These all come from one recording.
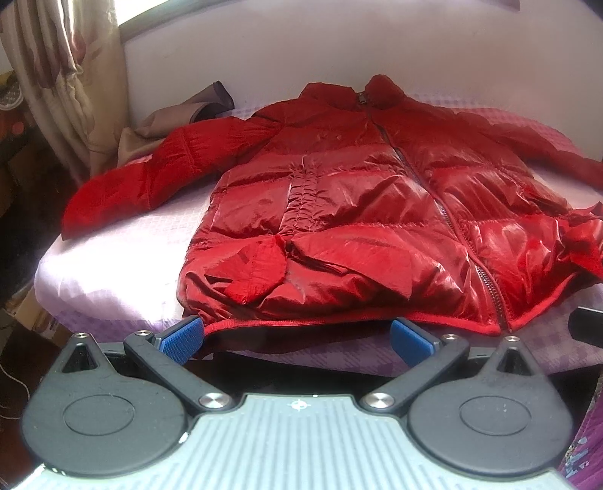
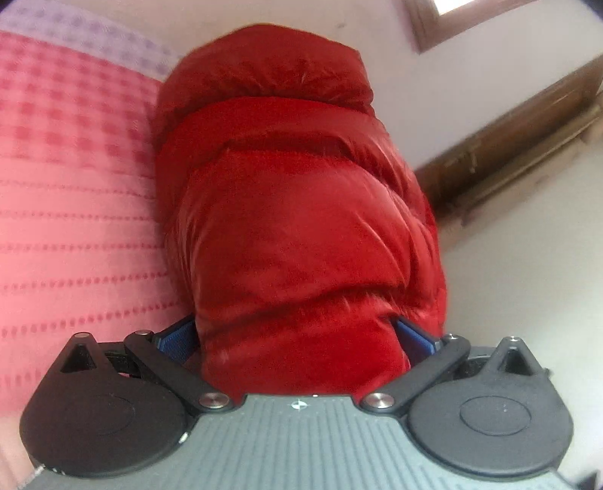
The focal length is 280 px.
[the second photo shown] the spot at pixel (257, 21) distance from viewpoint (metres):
0.25
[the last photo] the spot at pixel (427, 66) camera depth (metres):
0.42
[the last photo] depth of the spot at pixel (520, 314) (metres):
1.15
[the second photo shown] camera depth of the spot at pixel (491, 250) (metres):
1.36
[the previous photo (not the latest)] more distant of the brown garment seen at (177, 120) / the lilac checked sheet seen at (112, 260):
brown garment
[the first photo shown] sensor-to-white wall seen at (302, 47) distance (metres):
0.61
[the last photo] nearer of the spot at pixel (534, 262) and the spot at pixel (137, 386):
spot at pixel (137, 386)
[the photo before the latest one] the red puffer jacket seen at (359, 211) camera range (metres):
0.25
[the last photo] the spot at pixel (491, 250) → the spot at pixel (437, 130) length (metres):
1.05
